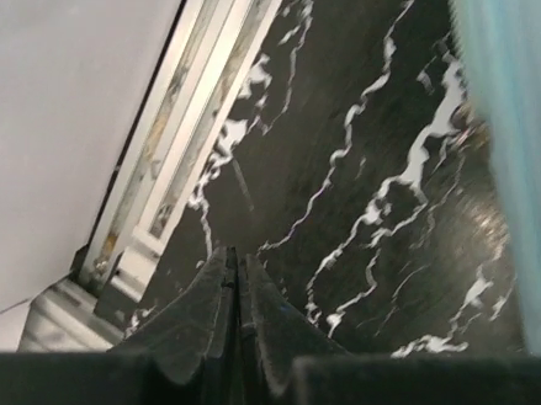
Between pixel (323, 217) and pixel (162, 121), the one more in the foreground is pixel (323, 217).
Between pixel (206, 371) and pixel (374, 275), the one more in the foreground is pixel (206, 371).
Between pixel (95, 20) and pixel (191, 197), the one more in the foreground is pixel (95, 20).
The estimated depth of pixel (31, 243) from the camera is 12.9 inches.
